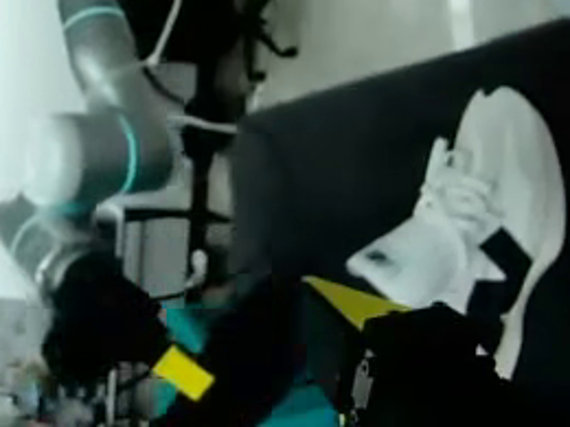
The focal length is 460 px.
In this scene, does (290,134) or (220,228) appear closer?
(290,134)

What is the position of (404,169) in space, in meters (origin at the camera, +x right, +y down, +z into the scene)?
(0.140, -0.044, 0.526)

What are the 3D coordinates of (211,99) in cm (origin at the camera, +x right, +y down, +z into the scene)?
(-49.8, -78.3, 309.1)

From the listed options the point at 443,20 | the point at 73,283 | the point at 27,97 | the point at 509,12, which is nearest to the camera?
the point at 73,283

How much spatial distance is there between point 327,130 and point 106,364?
0.442 m

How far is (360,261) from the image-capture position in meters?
0.338

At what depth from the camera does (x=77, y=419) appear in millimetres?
2966

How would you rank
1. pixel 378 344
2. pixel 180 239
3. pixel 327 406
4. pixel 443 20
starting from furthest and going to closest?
pixel 180 239, pixel 443 20, pixel 327 406, pixel 378 344

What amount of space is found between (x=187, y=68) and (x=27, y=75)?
1158 millimetres

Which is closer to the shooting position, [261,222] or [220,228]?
[261,222]

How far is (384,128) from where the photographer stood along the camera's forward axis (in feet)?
1.819

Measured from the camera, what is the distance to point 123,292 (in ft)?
1.272

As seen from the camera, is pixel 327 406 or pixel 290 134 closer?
pixel 327 406

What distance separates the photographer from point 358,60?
5.880 ft

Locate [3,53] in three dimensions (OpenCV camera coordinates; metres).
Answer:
(-1.863, -1.045, 2.540)

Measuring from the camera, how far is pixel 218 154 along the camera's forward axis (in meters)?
3.133

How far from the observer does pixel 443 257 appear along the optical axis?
334 millimetres

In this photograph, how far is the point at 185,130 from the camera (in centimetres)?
304.4

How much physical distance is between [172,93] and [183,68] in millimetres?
203

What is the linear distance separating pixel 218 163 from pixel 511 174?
294.8cm

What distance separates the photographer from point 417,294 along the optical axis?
12.50 inches

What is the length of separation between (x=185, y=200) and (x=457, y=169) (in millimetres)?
3100

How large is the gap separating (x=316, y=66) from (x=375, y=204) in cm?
162.2
